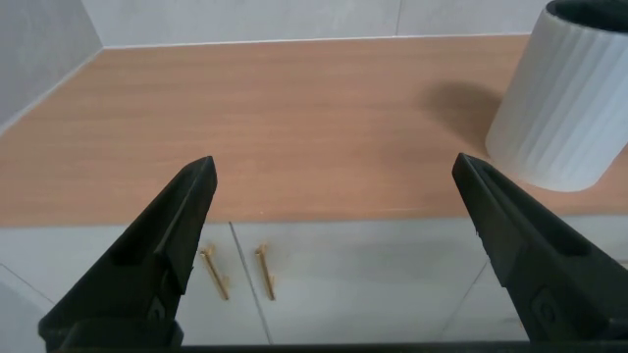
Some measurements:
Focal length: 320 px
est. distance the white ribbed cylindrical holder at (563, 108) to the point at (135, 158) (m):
0.593
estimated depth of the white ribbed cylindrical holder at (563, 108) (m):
0.368
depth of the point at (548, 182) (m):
0.428
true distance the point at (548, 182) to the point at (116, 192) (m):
0.600
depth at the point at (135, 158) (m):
0.505
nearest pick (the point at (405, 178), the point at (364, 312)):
point at (405, 178)
